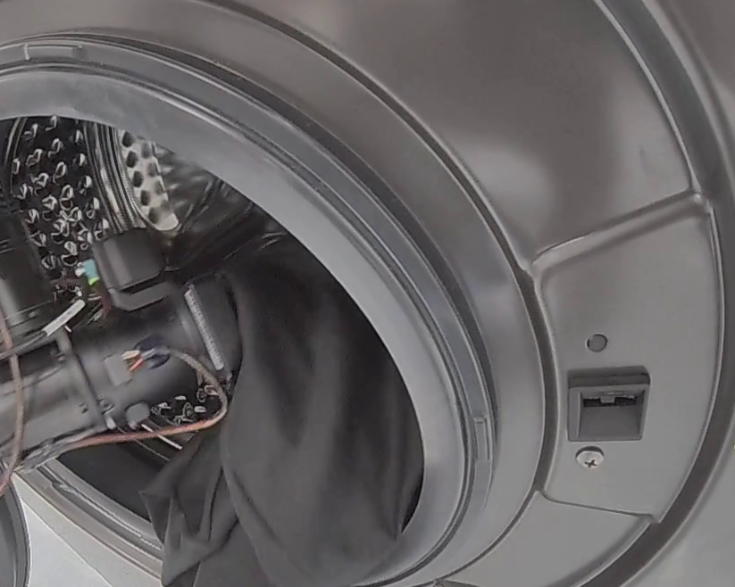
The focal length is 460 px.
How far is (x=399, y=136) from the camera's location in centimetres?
10.5

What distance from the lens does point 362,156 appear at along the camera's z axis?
10.9 cm

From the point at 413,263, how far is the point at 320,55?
5.2cm

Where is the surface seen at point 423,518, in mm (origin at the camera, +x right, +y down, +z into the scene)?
(26, 86, 175)

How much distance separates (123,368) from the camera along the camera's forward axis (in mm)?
172

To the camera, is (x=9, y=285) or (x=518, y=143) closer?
(x=518, y=143)

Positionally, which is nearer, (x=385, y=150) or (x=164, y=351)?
(x=385, y=150)

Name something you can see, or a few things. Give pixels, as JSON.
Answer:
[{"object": "black garment", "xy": [289, 474]}]

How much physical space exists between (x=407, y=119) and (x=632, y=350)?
0.254 ft

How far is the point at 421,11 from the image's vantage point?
0.087m

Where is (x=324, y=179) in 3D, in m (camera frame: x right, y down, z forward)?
(-0.009, -0.027, 0.110)

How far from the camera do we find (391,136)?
10.5 cm

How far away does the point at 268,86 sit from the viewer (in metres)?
0.104

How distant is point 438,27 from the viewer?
8.9 centimetres

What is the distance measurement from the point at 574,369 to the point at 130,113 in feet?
0.438

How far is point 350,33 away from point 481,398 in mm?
99

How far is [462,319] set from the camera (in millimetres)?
125
